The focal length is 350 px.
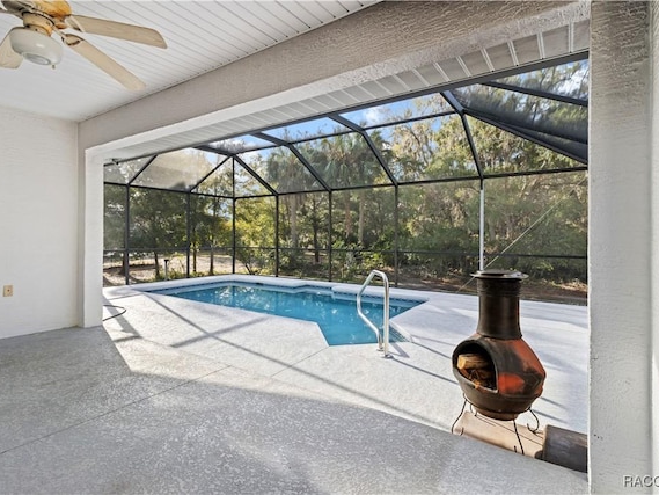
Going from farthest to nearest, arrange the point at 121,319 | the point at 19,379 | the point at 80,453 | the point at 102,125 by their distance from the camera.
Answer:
the point at 121,319 → the point at 102,125 → the point at 19,379 → the point at 80,453

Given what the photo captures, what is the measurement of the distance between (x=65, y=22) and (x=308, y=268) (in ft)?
28.9

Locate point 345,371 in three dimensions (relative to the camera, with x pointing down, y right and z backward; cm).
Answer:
(110, 15, -313)

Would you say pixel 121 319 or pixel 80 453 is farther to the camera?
pixel 121 319

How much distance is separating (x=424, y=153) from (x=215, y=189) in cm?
606

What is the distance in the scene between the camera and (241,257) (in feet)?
36.9

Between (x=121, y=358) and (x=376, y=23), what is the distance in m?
3.50

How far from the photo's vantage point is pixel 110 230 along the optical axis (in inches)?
336

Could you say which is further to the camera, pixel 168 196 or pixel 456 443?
pixel 168 196

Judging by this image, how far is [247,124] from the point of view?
495cm

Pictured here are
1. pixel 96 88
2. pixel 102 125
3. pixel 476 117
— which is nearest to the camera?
pixel 96 88

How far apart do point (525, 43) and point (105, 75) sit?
3380 millimetres

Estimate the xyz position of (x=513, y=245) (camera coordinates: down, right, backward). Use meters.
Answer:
(-0.06, 4.72, -8.91)

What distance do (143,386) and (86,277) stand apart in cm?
246

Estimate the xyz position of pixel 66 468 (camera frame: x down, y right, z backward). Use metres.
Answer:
(1.08, -1.28, -1.76)

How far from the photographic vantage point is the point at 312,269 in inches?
411

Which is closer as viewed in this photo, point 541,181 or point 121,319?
point 121,319

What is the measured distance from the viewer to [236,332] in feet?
14.5

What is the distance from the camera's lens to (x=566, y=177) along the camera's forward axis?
27.0 ft

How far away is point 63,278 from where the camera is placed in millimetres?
4437

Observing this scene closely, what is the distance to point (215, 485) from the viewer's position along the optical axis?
5.43 feet

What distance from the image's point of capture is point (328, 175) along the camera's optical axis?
8886 mm

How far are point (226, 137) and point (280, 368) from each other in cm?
392
